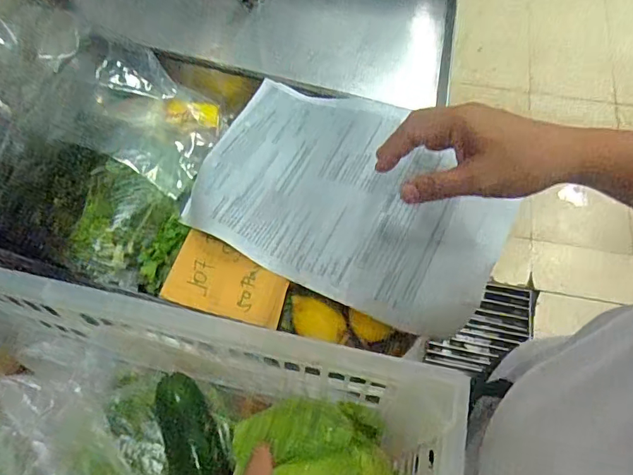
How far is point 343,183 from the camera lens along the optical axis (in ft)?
1.723

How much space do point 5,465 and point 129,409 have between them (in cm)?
10.6

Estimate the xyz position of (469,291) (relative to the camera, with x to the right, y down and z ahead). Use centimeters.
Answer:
(14.1, 5.0, 44.8)

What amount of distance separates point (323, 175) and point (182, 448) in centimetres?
30.9

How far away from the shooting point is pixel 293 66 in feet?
2.837

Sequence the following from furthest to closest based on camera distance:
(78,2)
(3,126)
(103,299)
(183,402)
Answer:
(78,2), (3,126), (183,402), (103,299)

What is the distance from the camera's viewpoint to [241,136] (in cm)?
56.0

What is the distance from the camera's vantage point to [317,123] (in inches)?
22.18

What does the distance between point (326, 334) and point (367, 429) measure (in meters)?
0.176

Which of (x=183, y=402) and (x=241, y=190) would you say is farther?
(x=241, y=190)

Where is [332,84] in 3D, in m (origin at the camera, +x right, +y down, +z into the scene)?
(0.029, -0.274, 0.875)

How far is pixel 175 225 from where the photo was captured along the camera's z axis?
0.518 m

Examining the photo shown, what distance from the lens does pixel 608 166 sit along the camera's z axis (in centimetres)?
34.5

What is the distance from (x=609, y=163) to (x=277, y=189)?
313 millimetres

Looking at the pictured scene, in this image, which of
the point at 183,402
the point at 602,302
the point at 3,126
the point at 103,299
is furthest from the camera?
the point at 602,302

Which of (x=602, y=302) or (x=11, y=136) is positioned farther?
(x=602, y=302)

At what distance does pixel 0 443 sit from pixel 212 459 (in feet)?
0.579

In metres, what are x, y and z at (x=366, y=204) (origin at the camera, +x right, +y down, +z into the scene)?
(0.052, -0.034, 0.504)

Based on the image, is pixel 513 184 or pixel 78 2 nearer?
pixel 513 184

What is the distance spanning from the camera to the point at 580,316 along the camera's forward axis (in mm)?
1346

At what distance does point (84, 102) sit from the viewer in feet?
1.754

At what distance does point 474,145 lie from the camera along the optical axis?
35.6 centimetres

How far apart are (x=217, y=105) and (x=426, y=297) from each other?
1.219ft
